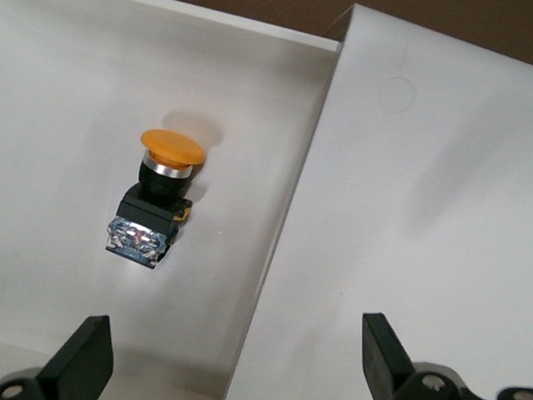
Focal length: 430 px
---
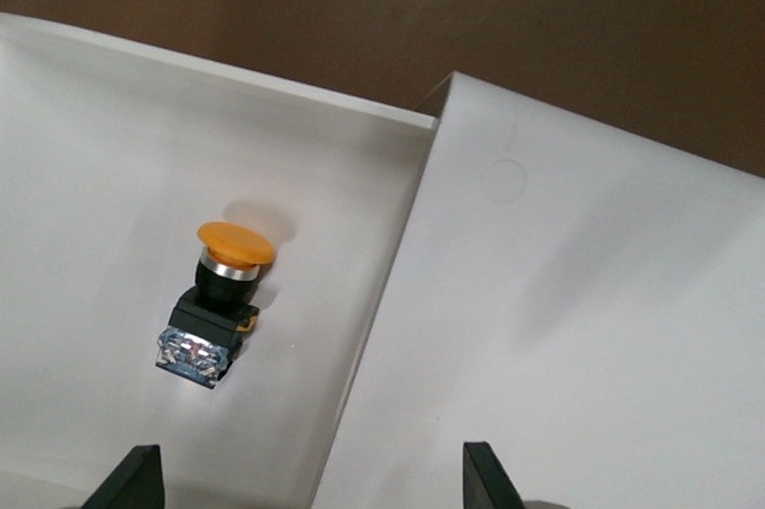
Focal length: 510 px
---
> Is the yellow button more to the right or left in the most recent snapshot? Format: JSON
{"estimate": "left"}
